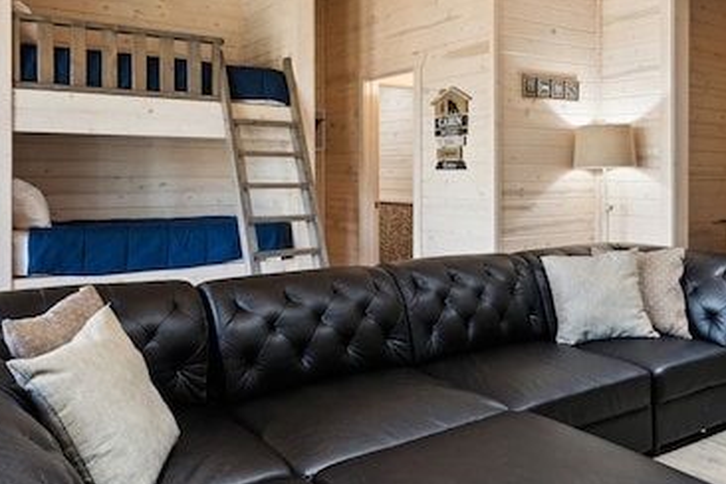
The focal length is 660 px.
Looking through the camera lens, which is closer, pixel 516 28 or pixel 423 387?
pixel 423 387

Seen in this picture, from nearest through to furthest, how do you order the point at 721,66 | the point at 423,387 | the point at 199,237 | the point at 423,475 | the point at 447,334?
the point at 423,475, the point at 423,387, the point at 447,334, the point at 199,237, the point at 721,66

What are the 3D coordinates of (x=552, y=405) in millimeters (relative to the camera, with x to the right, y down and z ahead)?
(680, 580, 2391)

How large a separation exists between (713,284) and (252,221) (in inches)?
110

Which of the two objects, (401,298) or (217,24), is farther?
(217,24)

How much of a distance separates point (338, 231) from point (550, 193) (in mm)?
2393

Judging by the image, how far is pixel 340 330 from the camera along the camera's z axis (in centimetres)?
259

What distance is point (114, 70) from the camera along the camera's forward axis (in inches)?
168

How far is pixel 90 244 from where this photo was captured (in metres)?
4.29

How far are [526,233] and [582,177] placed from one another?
30.2 inches

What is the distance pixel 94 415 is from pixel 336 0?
18.2 feet

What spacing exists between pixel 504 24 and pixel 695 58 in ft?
7.08

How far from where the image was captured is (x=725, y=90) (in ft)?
19.4

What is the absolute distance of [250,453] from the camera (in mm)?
1880

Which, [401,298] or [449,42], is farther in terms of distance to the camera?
[449,42]

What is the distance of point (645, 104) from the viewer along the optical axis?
4.87 m

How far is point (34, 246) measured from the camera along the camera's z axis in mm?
4138

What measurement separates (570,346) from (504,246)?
5.90 feet

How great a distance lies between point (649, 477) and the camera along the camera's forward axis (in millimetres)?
1698

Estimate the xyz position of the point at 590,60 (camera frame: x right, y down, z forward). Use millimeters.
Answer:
(1819, -1455, 5128)

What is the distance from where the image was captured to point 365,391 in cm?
236

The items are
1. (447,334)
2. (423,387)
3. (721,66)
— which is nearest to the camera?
(423,387)

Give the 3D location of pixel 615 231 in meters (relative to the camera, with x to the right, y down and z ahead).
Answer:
(2.01, -0.09, 5.19)
